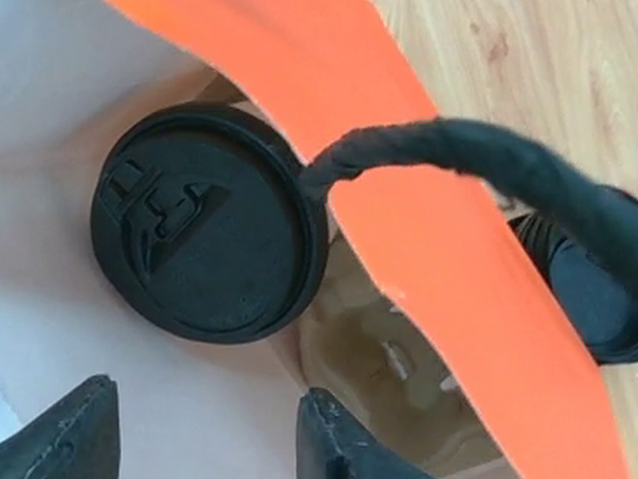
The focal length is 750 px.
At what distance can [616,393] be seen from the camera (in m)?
0.48

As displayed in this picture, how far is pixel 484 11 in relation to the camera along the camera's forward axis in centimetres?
51.6

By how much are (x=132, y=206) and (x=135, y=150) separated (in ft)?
0.07

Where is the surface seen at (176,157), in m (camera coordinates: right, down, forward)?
(-0.050, -0.028, 0.261)

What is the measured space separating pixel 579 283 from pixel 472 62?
170mm

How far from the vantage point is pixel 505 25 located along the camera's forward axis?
1.708ft

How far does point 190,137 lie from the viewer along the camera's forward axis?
259mm

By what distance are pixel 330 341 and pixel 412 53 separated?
195mm

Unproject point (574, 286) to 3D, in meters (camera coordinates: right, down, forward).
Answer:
(0.129, 0.025, 0.401)

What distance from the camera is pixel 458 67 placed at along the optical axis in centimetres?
49.4

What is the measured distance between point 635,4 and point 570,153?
5.63 inches

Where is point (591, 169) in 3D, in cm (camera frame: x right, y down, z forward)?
(17.6, -4.5, 51.9)

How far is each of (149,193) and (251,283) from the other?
0.158 feet

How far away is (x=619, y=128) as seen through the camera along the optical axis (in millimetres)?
540

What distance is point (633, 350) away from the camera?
404 millimetres

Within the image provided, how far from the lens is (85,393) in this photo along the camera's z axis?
0.415 ft

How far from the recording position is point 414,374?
0.39 metres
